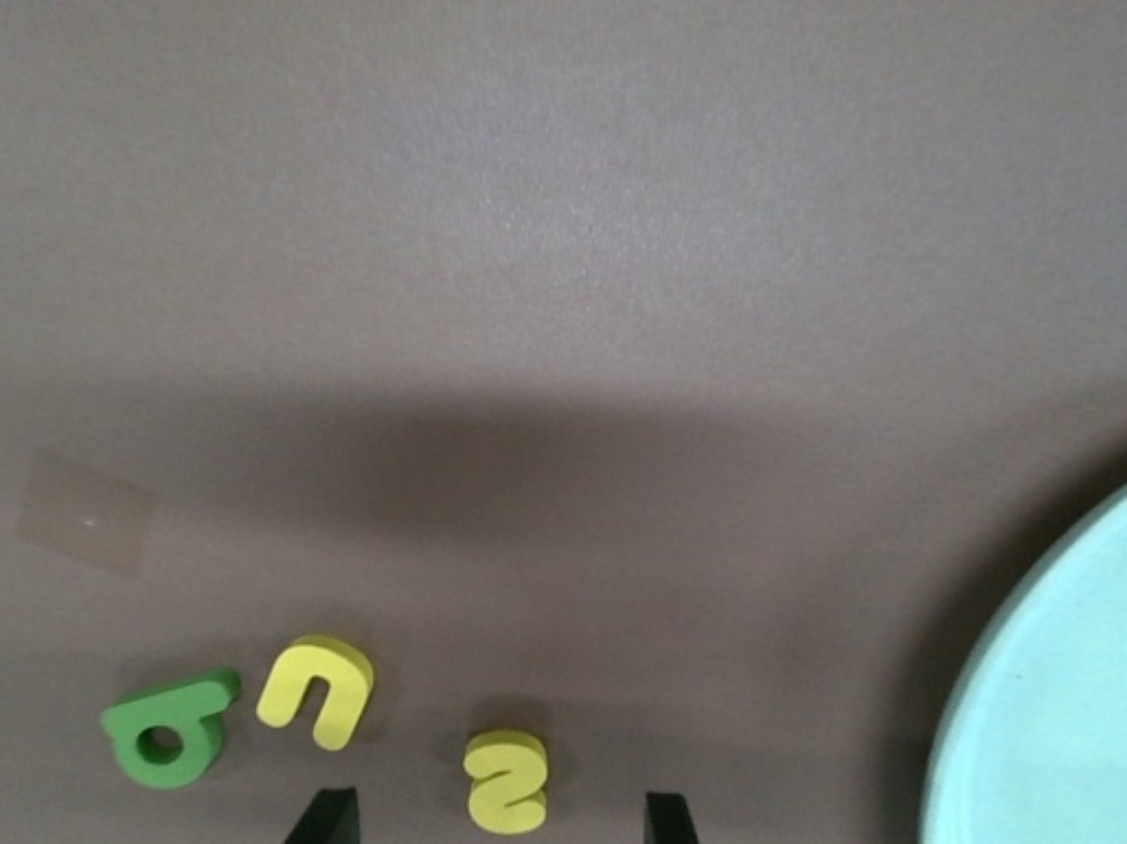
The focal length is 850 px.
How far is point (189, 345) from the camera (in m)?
0.19
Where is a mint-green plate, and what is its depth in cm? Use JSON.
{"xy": [1090, 820], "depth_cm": 21.3}
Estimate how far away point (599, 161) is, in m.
0.18
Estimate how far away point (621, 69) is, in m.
0.18
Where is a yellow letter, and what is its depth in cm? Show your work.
Position in the image: (310, 658)
Edge pixels: (273, 670), (362, 707)
Apparent size = sqrt((362 - 273)^2 + (707 - 670)^2) = 96 px
Actual size ≈ 2.3 cm
Distance = focal length * actual size / apparent size = 850 * 2.3 / 96 = 20.4 cm
